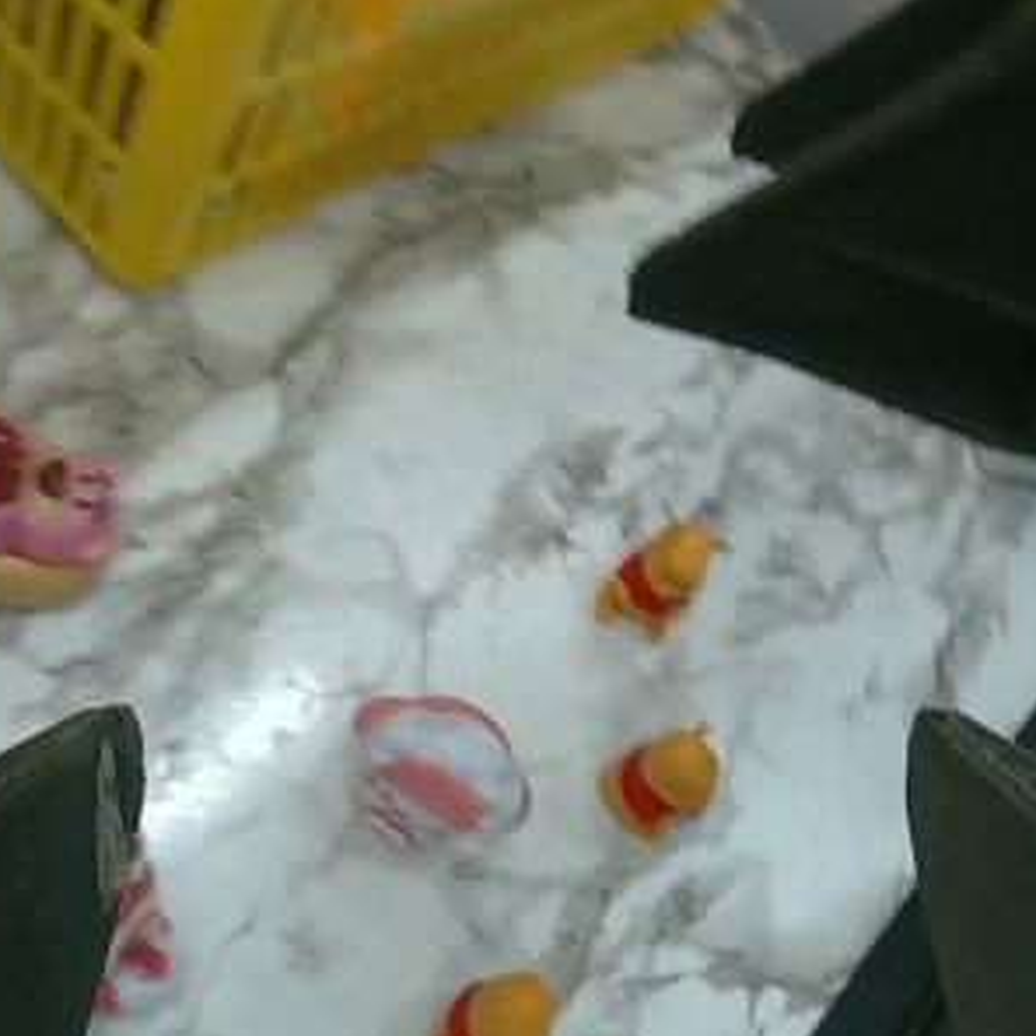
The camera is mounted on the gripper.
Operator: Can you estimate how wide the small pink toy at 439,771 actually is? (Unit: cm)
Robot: 4.9
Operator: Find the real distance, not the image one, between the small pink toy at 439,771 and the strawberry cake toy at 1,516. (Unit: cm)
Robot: 14.5
